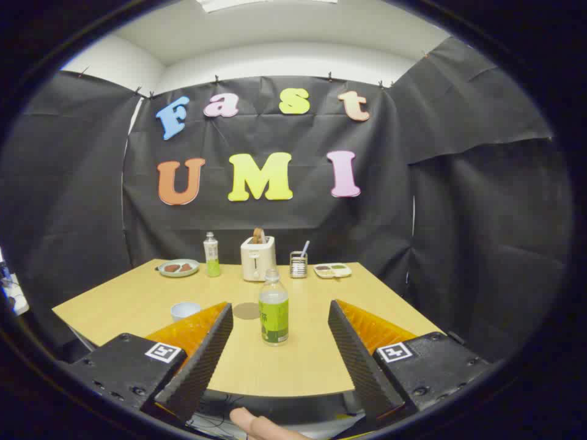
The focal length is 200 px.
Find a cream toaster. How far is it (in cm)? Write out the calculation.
Pixel: (258, 257)
Edge pixels: (241, 260), (275, 257)
Apparent size = sqrt((275 - 241)^2 + (260 - 257)^2) = 34 px
True size: about 13.2 cm
Distance = focal length * true size / apparent size = 200 * 13.2 / 34 = 77.6 cm
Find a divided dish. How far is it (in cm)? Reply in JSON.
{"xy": [332, 270], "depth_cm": 80.7}
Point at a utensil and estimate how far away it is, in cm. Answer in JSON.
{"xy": [299, 264], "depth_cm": 79.0}
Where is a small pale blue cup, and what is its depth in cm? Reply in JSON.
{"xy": [184, 310], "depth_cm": 36.7}
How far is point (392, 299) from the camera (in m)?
0.493
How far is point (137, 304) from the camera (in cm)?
45.2
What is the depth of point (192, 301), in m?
0.543
